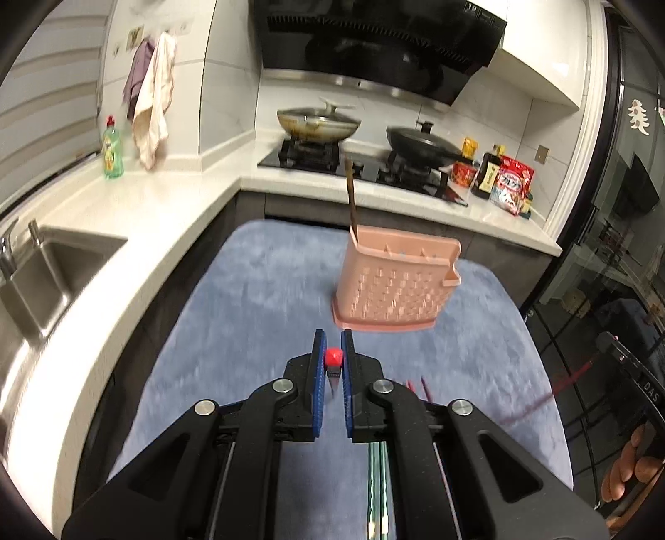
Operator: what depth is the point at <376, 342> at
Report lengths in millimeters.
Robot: 380 millimetres
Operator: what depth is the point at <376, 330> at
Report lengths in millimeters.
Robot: 398 millimetres
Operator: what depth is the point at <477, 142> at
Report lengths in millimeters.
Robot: 1078 millimetres
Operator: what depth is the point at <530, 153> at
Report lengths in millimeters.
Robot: 977 millimetres
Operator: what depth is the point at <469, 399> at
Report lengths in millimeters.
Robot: 314 millimetres
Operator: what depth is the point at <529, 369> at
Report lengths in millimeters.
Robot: 367 millimetres
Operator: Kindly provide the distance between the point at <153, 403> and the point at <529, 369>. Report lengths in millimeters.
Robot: 628 millimetres
